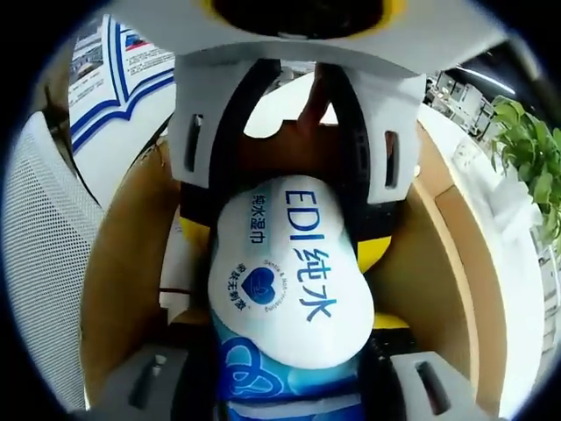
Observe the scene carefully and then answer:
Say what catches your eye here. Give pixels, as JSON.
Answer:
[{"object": "box", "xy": [124, 281]}, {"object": "green leafy plant", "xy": [530, 167]}]

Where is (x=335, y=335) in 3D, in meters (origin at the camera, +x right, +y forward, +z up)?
(0.018, 0.063, -0.043)

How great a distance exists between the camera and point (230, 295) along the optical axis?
0.07 m

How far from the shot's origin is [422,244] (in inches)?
2.84

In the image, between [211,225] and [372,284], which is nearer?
[211,225]

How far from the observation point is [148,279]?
0.09 meters

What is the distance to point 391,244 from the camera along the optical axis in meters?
0.10

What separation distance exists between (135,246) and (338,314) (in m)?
0.11

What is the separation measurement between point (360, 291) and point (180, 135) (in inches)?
4.10

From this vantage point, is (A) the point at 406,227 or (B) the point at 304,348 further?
(A) the point at 406,227

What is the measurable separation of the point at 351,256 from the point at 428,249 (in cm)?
3.9

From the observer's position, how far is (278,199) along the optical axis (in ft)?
0.32

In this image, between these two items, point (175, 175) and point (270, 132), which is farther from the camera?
point (270, 132)

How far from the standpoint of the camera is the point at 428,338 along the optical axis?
5.8 centimetres

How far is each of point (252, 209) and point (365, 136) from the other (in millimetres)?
64

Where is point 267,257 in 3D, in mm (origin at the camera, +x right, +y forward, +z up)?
(-10, 80, -14)

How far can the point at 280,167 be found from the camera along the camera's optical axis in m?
0.13

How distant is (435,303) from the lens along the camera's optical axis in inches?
2.34
